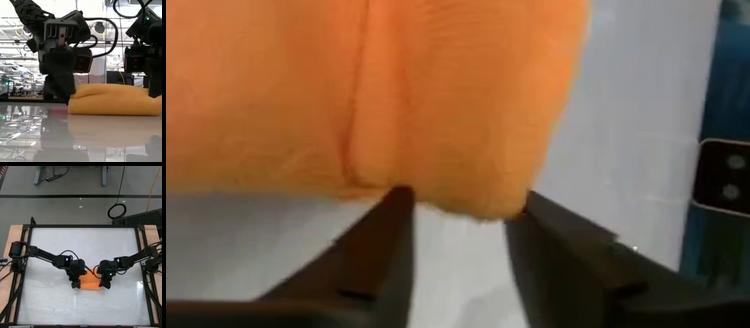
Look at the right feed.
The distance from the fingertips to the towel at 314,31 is 54 mm.
